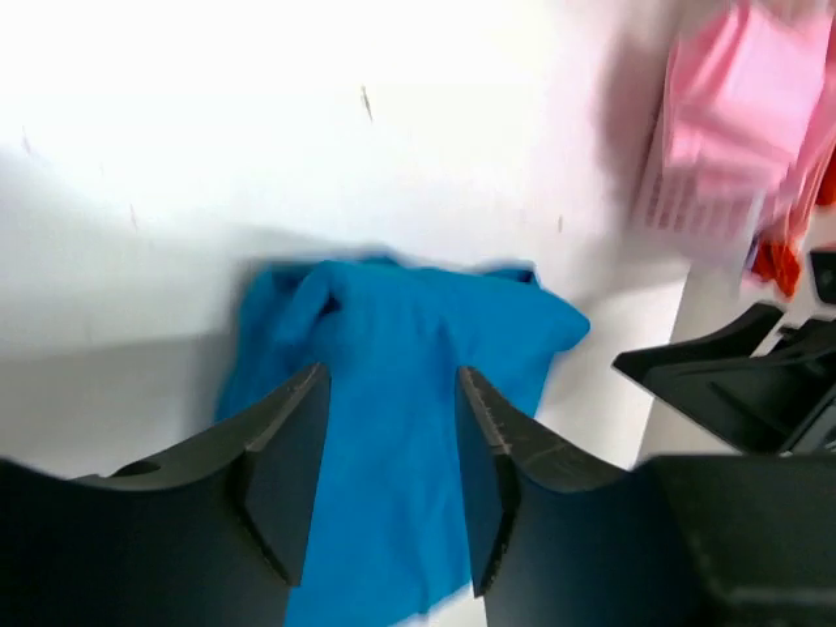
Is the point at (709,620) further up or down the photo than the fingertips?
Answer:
Down.
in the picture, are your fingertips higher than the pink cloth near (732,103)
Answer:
No.
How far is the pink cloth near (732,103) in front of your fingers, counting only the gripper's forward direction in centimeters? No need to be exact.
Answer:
22 cm.
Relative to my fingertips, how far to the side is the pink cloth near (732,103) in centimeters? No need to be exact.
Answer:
Right 20 cm.
